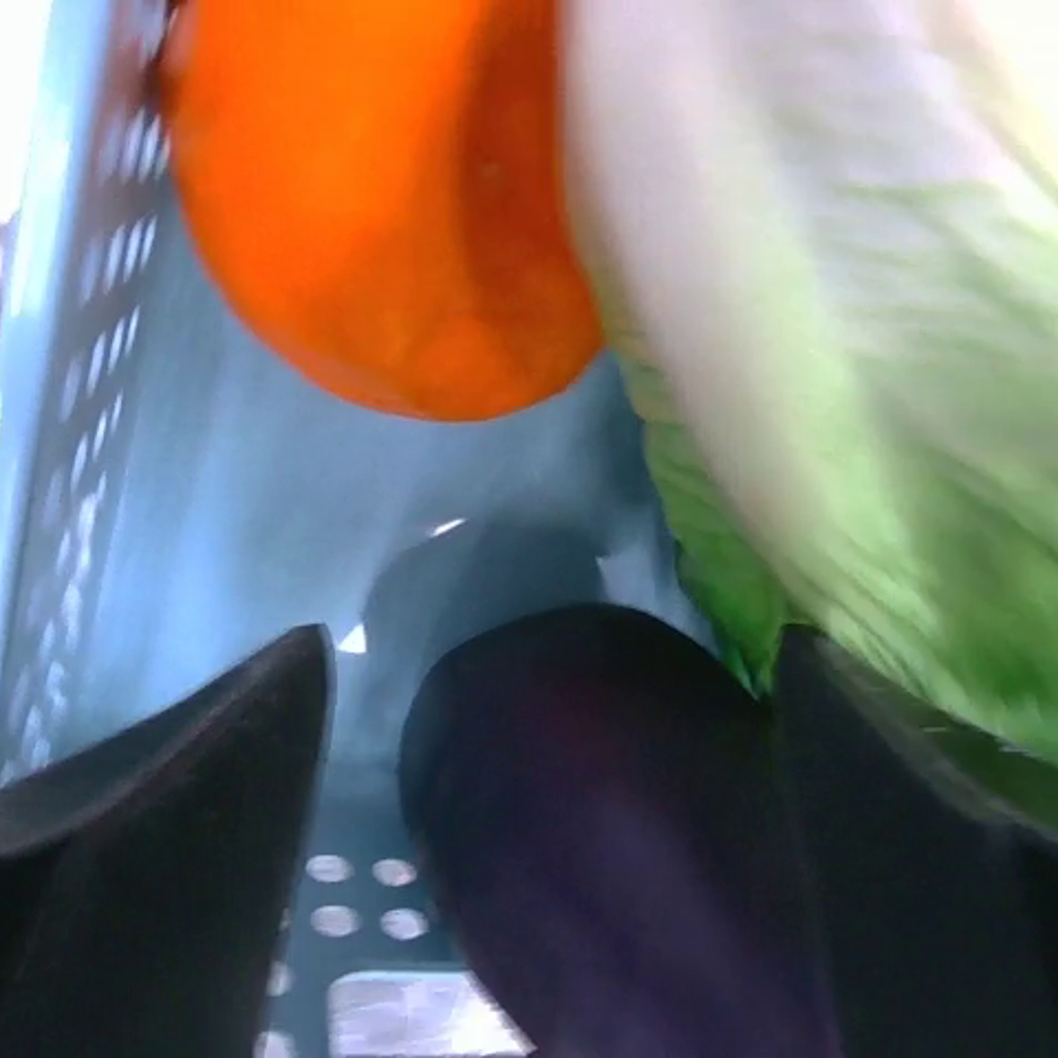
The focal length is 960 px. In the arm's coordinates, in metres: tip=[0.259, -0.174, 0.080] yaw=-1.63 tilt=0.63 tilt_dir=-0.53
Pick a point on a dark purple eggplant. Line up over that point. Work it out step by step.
Dark purple eggplant: pixel (591, 792)
Where the gripper would land: (453, 516)
Offset right in the picture: about 0.004 m
Offset up in the picture: about -0.023 m
Picture right, in the arm's axes = (cos(yaw), sin(yaw)) = (cos(-1.63), sin(-1.63)) = (-0.059, -0.998)
Picture up, in the arm's axes = (-sin(yaw), cos(yaw)) = (0.998, -0.059)
Move = offset right * picture right + offset up * picture up = 0.004 * (-0.059, -0.998) + (-0.023) * (0.998, -0.059) = (-0.023, -0.003) m
Goal = tip + move = (0.259, -0.174) + (-0.023, -0.003) = (0.236, -0.177) m
Length of the move = sqrt((-0.023)^2 + (-0.003)^2) = 0.023 m
Lined up already (within 0.02 m)? 0.023 >= 0.02, so no
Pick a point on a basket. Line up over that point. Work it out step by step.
Basket: pixel (208, 508)
Where the gripper would land: (453, 516)
Offset right in the picture: about -0.051 m
Offset up in the picture: about 0.008 m
Picture right, in the arm's axes = (cos(yaw), sin(yaw)) = (cos(-1.63), sin(-1.63)) = (-0.059, -0.998)
Picture up, in the arm's axes = (-sin(yaw), cos(yaw)) = (0.998, -0.059)
Move = offset right * picture right + offset up * picture up = -0.051 * (-0.059, -0.998) + 0.008 * (0.998, -0.059) = (0.011, 0.050) m
Goal = tip + move = (0.259, -0.174) + (0.011, 0.050) = (0.270, -0.124) m
Length of the move = sqrt(0.011^2 + 0.050^2) = 0.051 m
Lined up already (within 0.02 m)? 0.051 >= 0.02, so no
